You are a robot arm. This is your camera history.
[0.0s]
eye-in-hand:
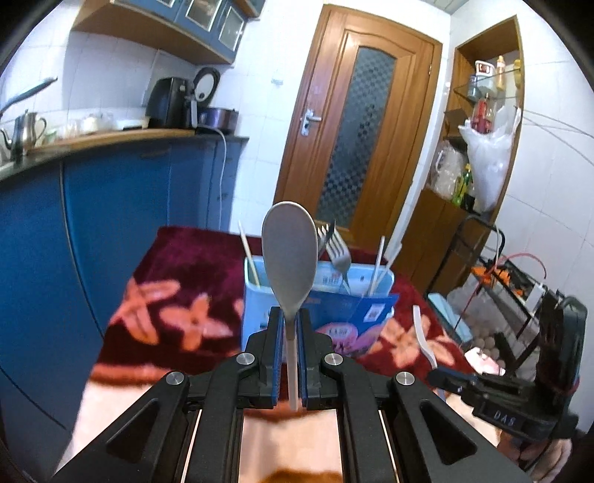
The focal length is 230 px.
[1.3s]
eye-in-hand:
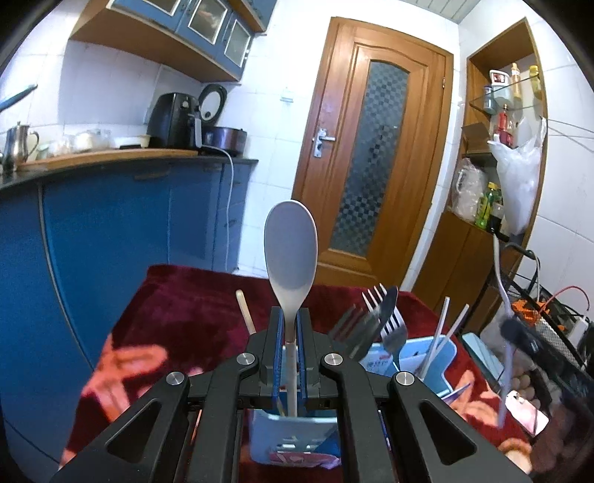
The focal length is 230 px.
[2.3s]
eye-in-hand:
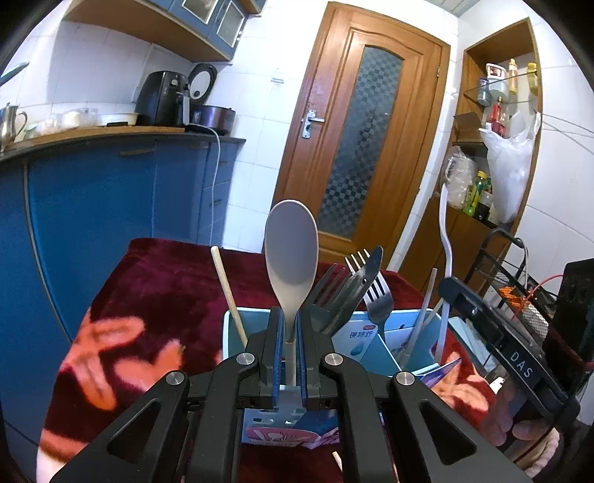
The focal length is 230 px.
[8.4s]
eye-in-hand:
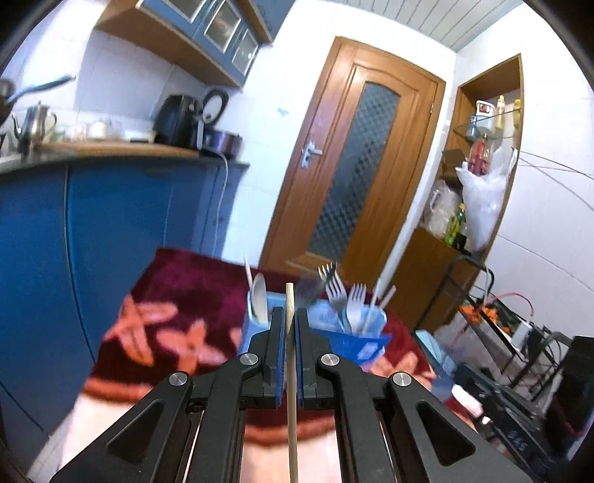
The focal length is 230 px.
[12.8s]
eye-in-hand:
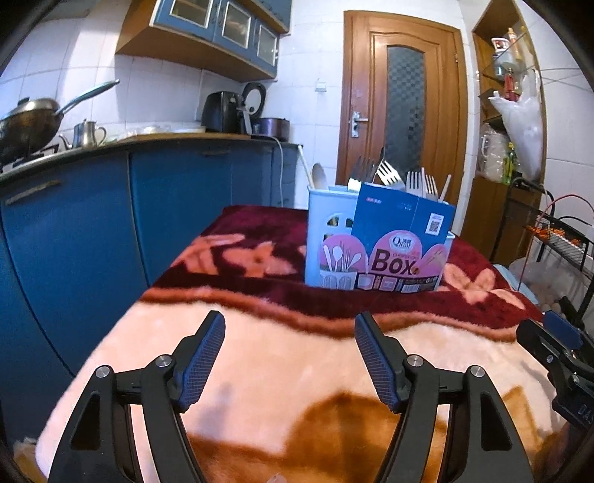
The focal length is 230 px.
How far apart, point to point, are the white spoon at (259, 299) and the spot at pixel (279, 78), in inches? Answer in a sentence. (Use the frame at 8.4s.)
Measured in 3D, the distance from the white spoon at (259, 299) to the spot at pixel (279, 78) is 62.2in.
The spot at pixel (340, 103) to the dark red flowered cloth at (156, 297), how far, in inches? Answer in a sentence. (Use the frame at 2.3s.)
Measured in 3D, the distance from the spot at pixel (340, 103) to the dark red flowered cloth at (156, 297) is 52.3in.
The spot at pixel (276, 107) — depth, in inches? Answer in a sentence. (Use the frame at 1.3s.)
The distance from the camera to the spot at pixel (276, 107) is 47.4in.
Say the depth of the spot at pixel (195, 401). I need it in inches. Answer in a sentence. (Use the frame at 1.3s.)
From where the picture was taken, the spot at pixel (195, 401) is about 2.5in away.
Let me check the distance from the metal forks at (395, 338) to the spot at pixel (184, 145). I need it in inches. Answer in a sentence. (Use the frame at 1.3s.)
The Euclidean distance from the metal forks at (395, 338) to the spot at pixel (184, 145) measures 42.2in.
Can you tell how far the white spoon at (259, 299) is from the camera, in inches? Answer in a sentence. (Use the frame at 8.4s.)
The scene depth at the white spoon at (259, 299) is 9.9in.
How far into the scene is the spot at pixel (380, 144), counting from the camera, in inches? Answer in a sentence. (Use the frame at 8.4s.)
The scene depth at the spot at pixel (380, 144) is 50.9in.
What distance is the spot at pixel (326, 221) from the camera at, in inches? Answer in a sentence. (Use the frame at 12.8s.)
Relative to the camera, the spot at pixel (326, 221) sits at a depth of 9.3in.
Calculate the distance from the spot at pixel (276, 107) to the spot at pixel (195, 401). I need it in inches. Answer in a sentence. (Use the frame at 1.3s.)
Taking depth into account, the spot at pixel (276, 107) and the spot at pixel (195, 401) are 58.6in apart.
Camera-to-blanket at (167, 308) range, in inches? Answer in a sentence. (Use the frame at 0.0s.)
The z-distance from the camera to the blanket at (167, 308) is 11.1in.
